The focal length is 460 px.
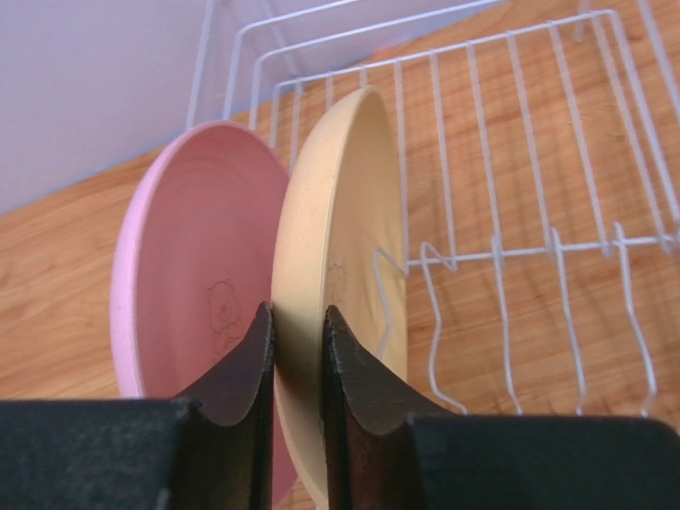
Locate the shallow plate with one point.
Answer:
[343, 212]

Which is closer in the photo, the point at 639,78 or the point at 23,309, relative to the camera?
the point at 639,78

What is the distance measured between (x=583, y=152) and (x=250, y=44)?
0.281m

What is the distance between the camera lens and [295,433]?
0.435 ft

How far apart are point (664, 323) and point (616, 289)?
0.032 m

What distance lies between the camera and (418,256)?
1.142ft

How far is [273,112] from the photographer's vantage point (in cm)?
43.7

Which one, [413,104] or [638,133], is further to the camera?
[413,104]

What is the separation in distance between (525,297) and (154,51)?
1.147 ft

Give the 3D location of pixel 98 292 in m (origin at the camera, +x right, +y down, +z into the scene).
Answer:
(-0.224, 0.035, 0.409)

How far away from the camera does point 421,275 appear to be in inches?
13.44

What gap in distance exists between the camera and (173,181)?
0.184 metres

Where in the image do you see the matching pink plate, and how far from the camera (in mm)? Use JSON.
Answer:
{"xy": [194, 255], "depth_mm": 197}

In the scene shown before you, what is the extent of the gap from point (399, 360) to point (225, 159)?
0.499 feet

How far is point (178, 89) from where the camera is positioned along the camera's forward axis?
0.413 metres

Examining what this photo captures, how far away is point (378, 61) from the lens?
1.426ft

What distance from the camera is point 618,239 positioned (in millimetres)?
318

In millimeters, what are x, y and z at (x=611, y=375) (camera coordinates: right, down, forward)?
(164, 73, 288)

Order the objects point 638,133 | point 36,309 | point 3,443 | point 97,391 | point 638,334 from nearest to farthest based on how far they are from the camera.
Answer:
point 3,443
point 638,334
point 638,133
point 97,391
point 36,309
